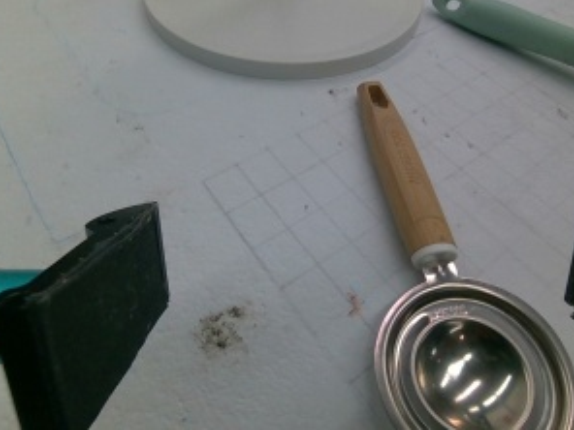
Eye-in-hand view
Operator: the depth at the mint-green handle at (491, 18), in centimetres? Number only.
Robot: 29.3
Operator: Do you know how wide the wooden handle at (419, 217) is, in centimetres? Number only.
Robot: 2.2
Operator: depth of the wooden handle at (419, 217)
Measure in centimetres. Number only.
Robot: 18.6
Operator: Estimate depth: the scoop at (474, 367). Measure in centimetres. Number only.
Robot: 15.9
